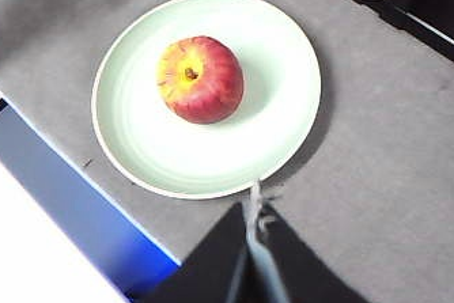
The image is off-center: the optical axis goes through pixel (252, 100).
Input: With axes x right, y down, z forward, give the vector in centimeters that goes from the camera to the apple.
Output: [-4.0, -1.4, 47.8]
